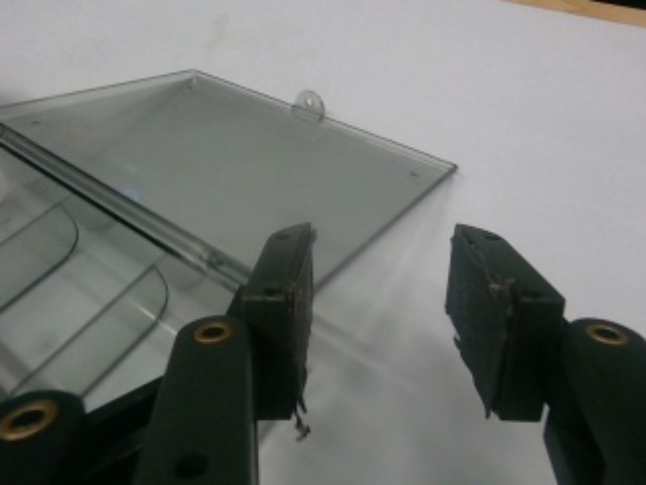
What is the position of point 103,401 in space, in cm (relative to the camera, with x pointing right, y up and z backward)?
(-7.4, -5.4, -15.1)

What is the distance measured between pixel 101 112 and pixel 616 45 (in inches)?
12.92

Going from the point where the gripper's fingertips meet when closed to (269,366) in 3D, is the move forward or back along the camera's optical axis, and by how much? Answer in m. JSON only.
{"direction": "back", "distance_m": 0.039}

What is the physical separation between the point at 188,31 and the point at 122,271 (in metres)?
0.22

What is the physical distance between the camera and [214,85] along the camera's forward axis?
278 mm

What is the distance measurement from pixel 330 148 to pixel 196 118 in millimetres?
84

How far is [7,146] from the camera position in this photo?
17.6 cm

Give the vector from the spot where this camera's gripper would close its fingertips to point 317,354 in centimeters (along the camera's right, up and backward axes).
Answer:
(-1.5, -3.4, -4.6)

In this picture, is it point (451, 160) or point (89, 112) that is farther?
point (89, 112)

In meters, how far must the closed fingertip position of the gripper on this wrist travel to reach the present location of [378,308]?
0.06

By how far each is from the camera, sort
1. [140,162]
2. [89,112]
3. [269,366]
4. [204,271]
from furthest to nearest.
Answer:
[89,112] > [140,162] > [204,271] > [269,366]

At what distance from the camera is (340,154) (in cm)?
22.7

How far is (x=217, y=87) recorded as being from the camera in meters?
0.28

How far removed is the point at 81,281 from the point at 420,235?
5.68 inches

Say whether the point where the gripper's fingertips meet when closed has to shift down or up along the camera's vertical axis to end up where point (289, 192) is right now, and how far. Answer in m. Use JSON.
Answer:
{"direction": "up", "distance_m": 0.030}

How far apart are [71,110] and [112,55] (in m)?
0.07

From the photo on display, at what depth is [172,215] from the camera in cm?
20.9

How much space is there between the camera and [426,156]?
0.22 metres

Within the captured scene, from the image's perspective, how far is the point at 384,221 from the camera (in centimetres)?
19.6

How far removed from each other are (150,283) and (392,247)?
10.0 centimetres

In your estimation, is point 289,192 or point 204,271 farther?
point 289,192

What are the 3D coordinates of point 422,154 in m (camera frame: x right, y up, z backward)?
(0.051, 0.045, -0.222)

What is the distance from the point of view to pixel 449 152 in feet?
0.73

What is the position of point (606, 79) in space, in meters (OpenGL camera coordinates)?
(0.168, 0.097, -0.252)

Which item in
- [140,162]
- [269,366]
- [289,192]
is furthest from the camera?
[140,162]

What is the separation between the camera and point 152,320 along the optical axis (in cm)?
17.1

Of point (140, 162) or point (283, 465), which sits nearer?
point (283, 465)
